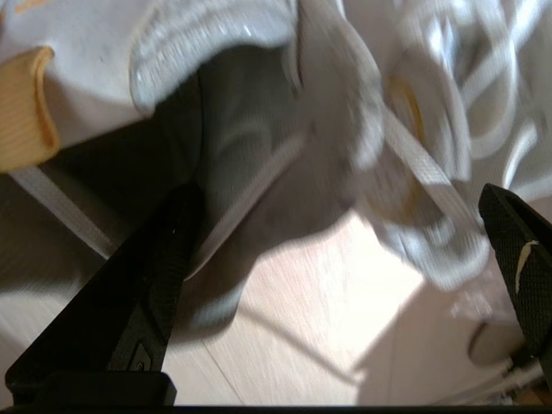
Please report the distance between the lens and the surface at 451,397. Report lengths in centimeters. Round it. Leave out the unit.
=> 70
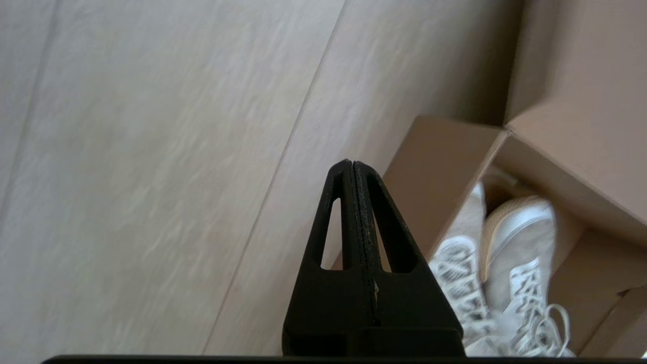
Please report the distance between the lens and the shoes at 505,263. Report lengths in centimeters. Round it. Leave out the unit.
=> 36
